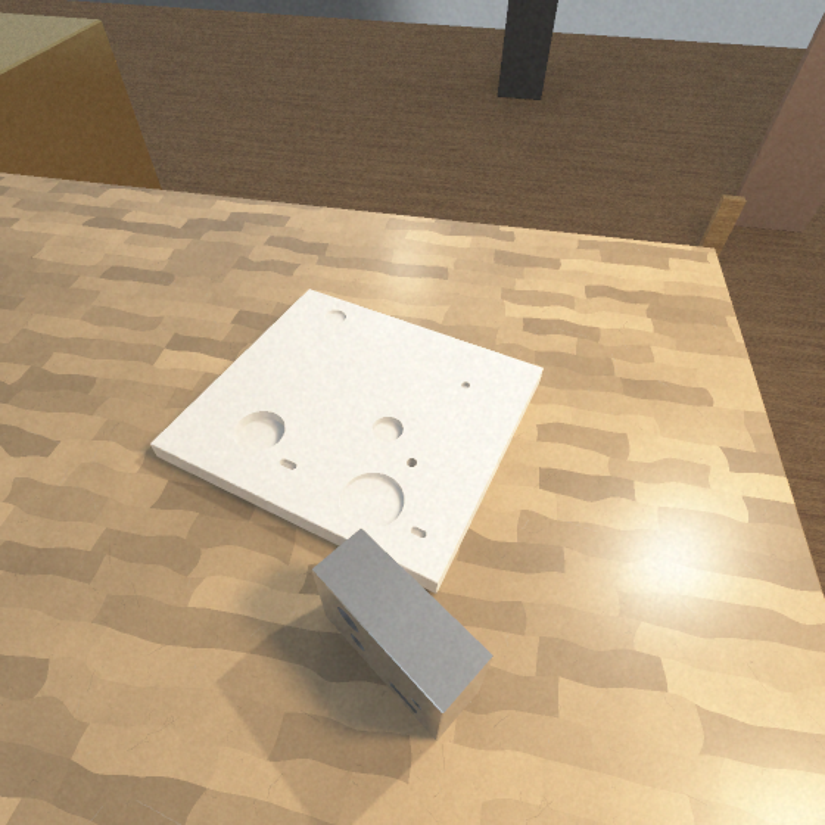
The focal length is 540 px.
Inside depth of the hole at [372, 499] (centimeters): 0.4
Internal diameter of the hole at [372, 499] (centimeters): 3.9
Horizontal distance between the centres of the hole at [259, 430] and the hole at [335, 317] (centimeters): 12.2
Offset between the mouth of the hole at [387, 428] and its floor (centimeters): 0.5
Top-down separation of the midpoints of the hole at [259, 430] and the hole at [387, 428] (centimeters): 8.5
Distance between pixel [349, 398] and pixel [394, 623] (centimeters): 17.9
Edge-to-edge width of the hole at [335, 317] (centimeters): 1.8
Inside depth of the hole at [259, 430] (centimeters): 0.8
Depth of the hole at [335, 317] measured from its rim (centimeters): 0.3
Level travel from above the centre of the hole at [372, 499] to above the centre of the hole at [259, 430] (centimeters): 9.3
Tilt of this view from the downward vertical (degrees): 40
